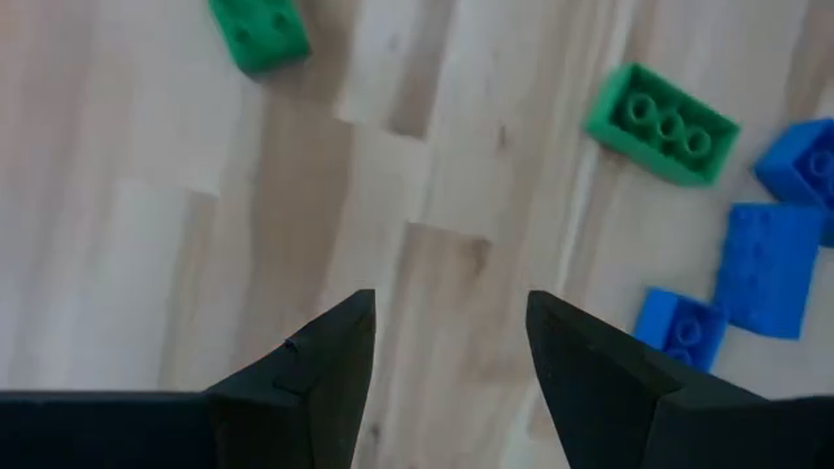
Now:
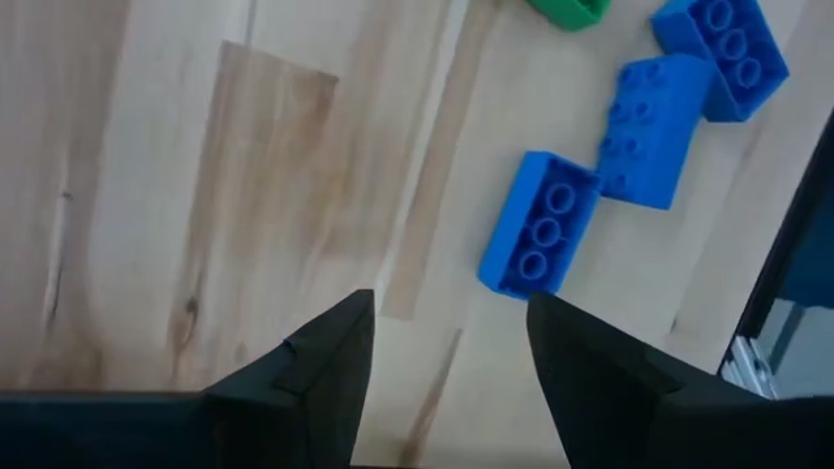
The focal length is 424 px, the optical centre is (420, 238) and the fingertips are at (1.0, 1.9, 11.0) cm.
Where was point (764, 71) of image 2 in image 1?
out of view
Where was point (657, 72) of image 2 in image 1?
[769, 219]
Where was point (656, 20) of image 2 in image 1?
[760, 170]
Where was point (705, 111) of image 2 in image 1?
[819, 239]
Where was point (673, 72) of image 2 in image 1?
[785, 219]
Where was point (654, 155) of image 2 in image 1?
[777, 287]
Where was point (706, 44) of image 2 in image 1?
[814, 189]
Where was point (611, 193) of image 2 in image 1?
[736, 323]
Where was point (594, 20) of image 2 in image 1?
[709, 183]
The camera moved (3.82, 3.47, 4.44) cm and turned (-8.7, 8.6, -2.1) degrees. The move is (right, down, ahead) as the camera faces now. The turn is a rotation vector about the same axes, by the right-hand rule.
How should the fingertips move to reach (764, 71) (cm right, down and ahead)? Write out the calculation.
Same point in image 1: out of view, so can't triangulate
Depth by eye: about 19.9 cm
Right of the camera: about 16.4 cm
Down from the camera: about -8.0 cm
Offset = (right, down, depth) - fingertips = (16.4, -8.0, 19.9) - (1.0, 1.9, 11.0) = (15.4, -9.9, 8.9) cm
Would closing now pinch that exact spot? no
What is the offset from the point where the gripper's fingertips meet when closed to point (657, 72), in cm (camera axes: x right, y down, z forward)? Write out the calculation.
Same point in image 1: (769, 219)
Lens distortion: small
Without the rotation = (769, 219) rotated by (8.7, -8.6, 2.1) degrees = (679, 169)
Shift in y = 169 - 72 = 97 px
Pixels from centre = 169 - 238 = -69 px
Depth = (focal length * move down - pixels from centre * move ahead) / shift = (424 * 3.47 - (-69) * 4.44) / 97 = (1471.28 - (-306.36)) / 97 = 1777.64 / 97 = 18.3 cm
Right of the camera = (x - centre x) * depth / focal length = (657 - 420) * 18.3 / 424 = 10.2 cm
Down from the camera = (y - centre y) * depth / focal length = (72 - 238) * 18.3 / 424 = -7.2 cm
Offset = (right, down, depth) - fingertips = (10.2, -7.2, 18.3) - (1.0, 1.9, 11.0) = (9.2, -9.1, 7.3) cm
Would closing now pinch that exact spot? no
